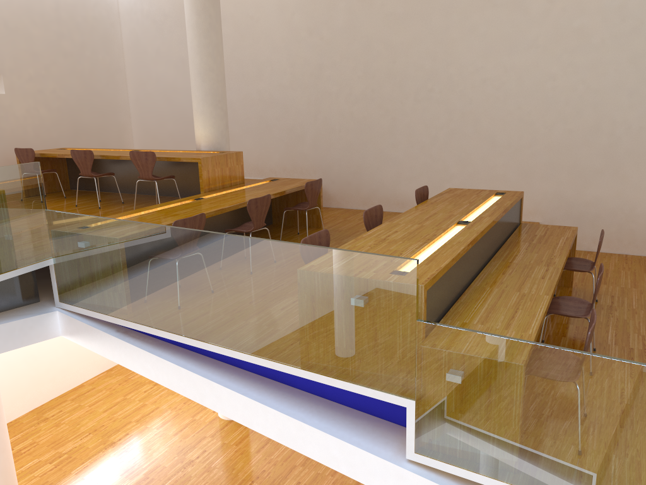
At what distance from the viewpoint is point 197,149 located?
23.2 feet

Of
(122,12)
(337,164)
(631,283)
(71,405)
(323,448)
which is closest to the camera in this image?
(323,448)

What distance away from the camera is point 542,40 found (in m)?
6.49

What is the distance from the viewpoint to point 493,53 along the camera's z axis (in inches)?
267

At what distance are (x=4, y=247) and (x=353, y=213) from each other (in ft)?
15.3

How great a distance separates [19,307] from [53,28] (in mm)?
5516

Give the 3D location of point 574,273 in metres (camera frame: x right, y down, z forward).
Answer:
(2.67, 0.33, 5.94)

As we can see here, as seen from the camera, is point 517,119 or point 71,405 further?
point 71,405

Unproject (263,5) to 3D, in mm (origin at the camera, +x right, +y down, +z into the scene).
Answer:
(-860, -3417, 8069)

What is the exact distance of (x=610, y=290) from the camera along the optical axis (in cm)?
542

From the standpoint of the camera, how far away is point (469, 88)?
6999 mm

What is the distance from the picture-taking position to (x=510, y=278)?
3961 mm

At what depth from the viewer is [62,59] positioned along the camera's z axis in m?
8.51

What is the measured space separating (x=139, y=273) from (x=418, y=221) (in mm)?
2136

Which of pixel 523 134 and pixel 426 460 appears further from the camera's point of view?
pixel 523 134

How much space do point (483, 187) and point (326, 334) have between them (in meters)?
4.68

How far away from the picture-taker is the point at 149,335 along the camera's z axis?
4261 mm

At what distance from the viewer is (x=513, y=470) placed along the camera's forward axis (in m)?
2.74

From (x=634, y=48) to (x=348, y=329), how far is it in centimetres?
512

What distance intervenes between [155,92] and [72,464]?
229 inches

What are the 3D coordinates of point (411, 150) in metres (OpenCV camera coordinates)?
(1.19, -1.24, 7.53)

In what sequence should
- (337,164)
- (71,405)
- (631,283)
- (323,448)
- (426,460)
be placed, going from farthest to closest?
(71,405) → (337,164) → (631,283) → (323,448) → (426,460)

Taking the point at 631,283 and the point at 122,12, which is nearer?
the point at 631,283
